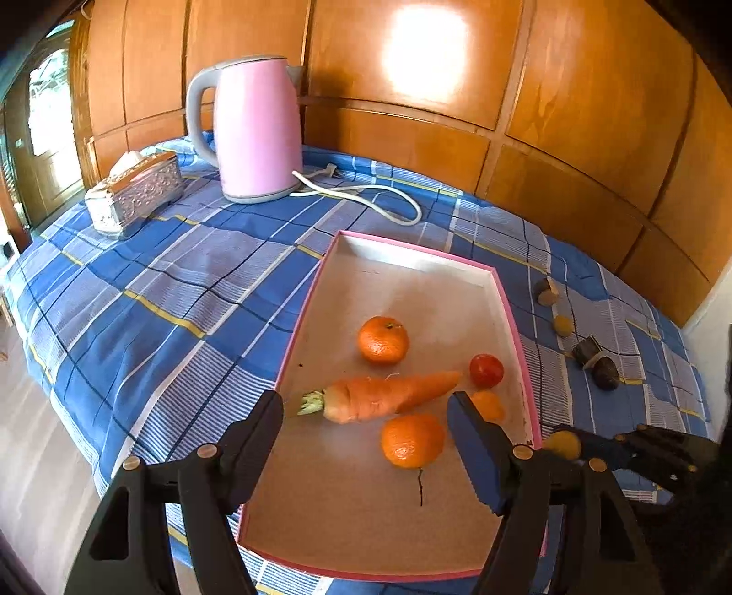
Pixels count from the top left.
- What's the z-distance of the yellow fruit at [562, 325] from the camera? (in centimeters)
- Approx. 28.3 cm
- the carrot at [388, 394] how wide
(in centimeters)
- Approx. 2.5 cm
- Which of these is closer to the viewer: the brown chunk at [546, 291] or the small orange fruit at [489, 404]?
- The small orange fruit
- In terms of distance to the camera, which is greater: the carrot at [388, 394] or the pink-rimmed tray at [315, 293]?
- The pink-rimmed tray
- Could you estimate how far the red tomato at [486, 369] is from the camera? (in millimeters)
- Approx. 211 mm
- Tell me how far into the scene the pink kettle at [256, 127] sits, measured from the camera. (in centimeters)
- Approx. 31.4 cm
